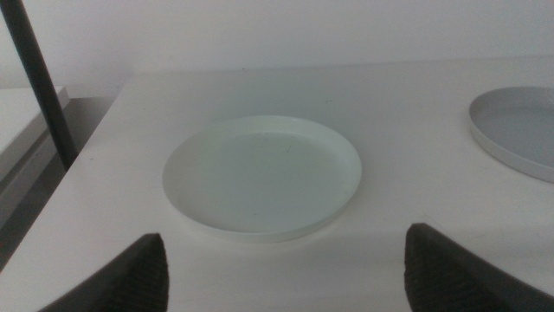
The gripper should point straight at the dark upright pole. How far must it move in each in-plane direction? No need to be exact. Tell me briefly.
0.23 m left and 0.00 m up, roughly.
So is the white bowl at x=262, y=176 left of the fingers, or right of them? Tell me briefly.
It's left for the white bowl.
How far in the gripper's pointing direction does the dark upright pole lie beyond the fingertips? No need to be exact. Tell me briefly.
0.28 m forward.
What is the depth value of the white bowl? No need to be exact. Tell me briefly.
I'd say 0.39 m.
